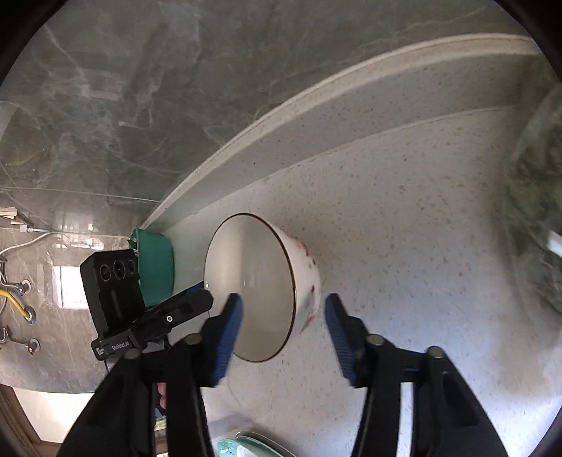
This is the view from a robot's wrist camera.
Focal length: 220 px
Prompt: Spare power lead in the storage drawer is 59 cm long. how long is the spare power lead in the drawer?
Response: The spare power lead is 59 cm long.

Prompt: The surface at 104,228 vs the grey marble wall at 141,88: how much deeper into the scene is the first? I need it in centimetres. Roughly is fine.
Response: Roughly 37 cm.

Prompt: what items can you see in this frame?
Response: white dark-rimmed enamel vessel, black device, green container, gripper fingers, coloured cables

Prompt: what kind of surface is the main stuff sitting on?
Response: It's a pale speckled countertop with a raised edge, next to grey marble-look tiles.

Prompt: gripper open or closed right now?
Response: The gripper is open, with a clear gap between its two black fingers.

